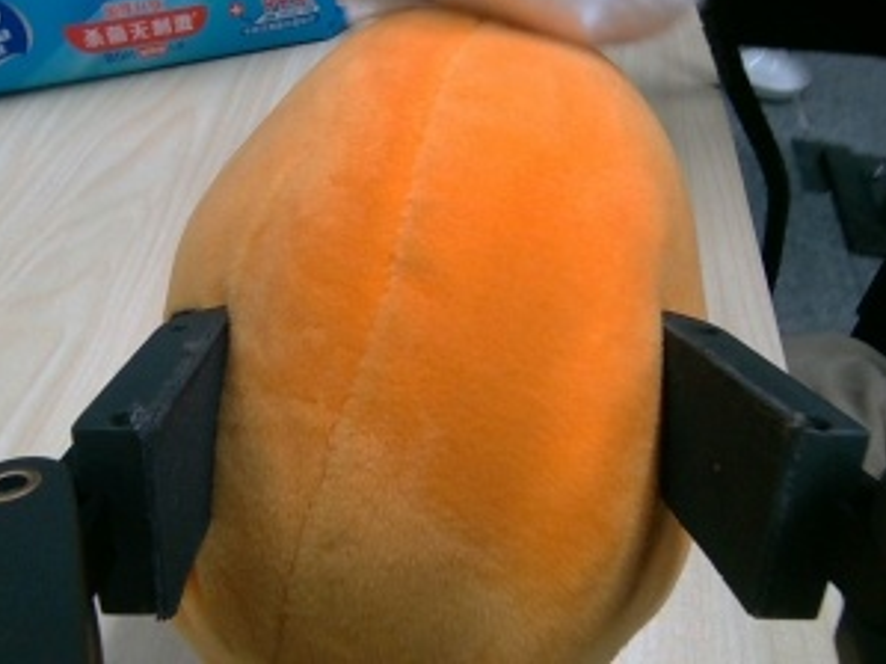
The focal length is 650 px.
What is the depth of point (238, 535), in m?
0.078
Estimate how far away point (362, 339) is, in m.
0.076
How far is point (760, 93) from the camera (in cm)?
139.3
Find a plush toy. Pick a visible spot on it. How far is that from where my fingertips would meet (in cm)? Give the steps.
Where the fingertips would meet: pixel (431, 351), depth ≈ 11.4 cm
Plush toy: pixel (440, 241), depth ≈ 7.8 cm
Ahead = object depth − fingertip depth = 7.8 − 11.4 = -3.6 cm
Right of the fingertips ≈ -0.2 cm
Down from the fingertips ≈ -1.6 cm
Distance = √(ahead² + right² + down²) = √((-3.6)² + (-0.2)² + (-1.6)²) = 3.9 cm
